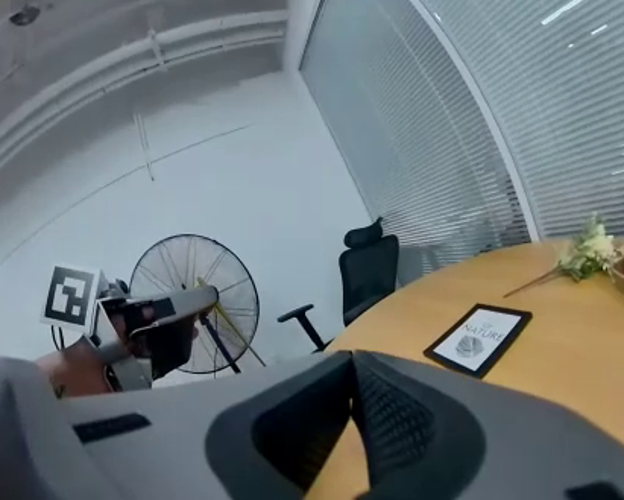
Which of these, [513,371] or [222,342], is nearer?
[513,371]

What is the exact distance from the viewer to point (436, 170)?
0.90m

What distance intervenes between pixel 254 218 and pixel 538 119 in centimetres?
160.7

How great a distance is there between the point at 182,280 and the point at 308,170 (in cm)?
110.9

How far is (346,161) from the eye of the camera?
1.55 m

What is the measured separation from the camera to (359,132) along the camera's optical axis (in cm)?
127.8

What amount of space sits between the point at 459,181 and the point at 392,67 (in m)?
0.61

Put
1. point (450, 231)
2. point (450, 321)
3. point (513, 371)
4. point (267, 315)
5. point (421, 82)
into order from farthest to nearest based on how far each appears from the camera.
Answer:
point (267, 315), point (450, 231), point (421, 82), point (450, 321), point (513, 371)

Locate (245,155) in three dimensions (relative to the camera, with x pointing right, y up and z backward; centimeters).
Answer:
(-50.8, 68.9, -162.4)

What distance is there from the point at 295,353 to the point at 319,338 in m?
0.37

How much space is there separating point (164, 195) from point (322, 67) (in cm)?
140.5

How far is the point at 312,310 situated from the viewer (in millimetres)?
1634

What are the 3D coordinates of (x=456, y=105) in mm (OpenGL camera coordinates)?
(523, 544, -658)

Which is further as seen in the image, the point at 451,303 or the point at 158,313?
the point at 451,303

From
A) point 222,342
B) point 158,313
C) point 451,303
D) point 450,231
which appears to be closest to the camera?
point 158,313

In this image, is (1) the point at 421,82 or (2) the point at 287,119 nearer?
(1) the point at 421,82

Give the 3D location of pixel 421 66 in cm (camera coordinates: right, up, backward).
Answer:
(41.5, 74.4, -69.5)

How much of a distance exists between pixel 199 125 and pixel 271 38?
0.88m

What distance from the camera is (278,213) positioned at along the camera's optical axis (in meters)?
1.63

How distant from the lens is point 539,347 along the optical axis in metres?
0.27

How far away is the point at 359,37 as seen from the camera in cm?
87.8

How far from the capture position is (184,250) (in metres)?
1.17

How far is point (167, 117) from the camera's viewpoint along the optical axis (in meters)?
1.56
